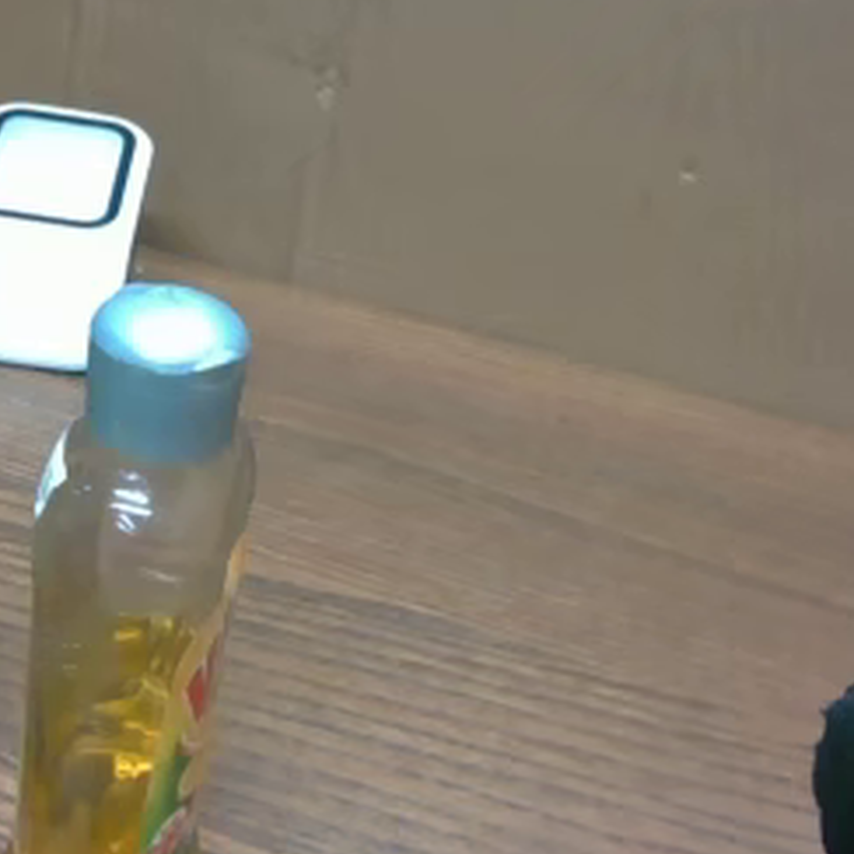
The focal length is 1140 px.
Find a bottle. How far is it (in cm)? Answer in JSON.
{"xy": [152, 474], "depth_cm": 21.7}
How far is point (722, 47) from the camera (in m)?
0.550
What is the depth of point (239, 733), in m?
0.342
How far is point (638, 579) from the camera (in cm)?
44.7
